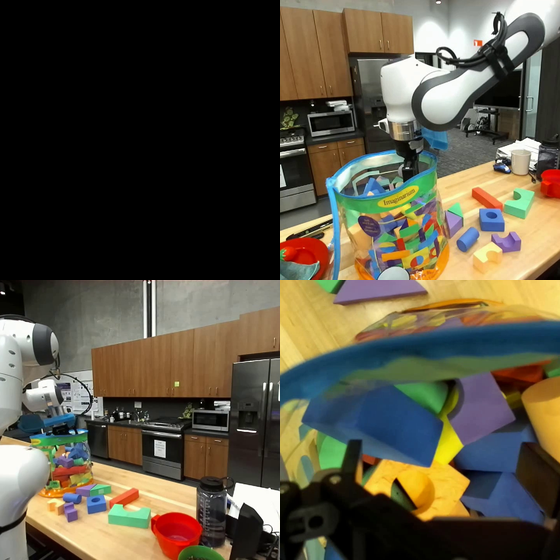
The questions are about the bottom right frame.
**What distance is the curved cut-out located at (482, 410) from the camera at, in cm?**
That's 18.6 cm.

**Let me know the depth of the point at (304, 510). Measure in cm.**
Roughly 10.3 cm.

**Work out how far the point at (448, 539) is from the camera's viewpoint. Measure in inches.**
I'd say 3.3 in.

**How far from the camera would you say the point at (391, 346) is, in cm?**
7.9 cm, roughly.

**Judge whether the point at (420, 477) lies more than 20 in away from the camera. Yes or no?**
no

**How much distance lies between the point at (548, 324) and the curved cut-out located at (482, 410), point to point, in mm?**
About 116 mm apart.

